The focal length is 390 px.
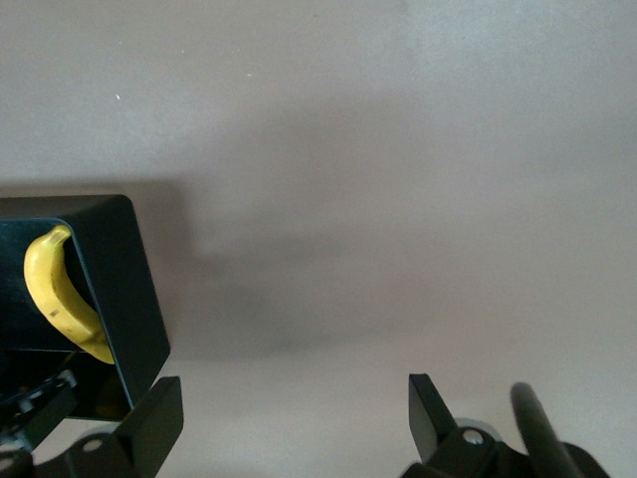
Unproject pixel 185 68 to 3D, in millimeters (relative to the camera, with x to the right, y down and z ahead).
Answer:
(-127, -161, 358)

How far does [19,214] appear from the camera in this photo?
0.347 metres

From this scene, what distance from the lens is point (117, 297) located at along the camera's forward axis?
38.0 cm

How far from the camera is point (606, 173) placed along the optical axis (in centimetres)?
34.3

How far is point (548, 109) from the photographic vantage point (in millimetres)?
330

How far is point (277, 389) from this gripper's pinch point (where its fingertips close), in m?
0.364

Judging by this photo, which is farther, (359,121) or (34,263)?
(34,263)

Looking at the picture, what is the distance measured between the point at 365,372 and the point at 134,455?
0.386 m

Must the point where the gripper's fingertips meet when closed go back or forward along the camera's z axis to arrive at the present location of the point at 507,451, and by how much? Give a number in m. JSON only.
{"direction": "back", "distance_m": 0.060}

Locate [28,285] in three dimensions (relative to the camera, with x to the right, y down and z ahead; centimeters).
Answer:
(-32.0, 4.9, 41.8)

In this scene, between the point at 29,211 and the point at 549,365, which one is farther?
the point at 549,365

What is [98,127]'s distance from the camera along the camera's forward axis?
392 mm

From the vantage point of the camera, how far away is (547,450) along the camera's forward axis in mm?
95

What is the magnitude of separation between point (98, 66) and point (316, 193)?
0.799 ft

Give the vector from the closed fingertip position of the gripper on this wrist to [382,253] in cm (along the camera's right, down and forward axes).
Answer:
(7.5, -4.6, 24.1)

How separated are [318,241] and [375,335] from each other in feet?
0.431

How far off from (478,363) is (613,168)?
243 millimetres

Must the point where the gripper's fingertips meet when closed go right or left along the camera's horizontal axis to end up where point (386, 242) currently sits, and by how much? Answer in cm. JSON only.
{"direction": "right", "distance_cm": 7.9}

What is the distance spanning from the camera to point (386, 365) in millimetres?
460

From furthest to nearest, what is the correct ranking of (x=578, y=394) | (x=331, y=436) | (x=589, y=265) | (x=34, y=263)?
(x=331, y=436) → (x=578, y=394) → (x=34, y=263) → (x=589, y=265)

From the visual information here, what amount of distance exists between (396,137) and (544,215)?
0.161 metres

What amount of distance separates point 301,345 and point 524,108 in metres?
0.341

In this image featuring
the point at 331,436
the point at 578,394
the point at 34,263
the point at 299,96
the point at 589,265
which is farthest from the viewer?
the point at 331,436

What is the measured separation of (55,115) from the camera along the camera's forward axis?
15.46 inches

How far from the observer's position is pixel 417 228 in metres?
0.388

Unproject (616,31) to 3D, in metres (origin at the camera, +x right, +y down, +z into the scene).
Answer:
(0.233, -0.165, 0.302)

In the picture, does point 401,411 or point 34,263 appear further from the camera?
point 401,411
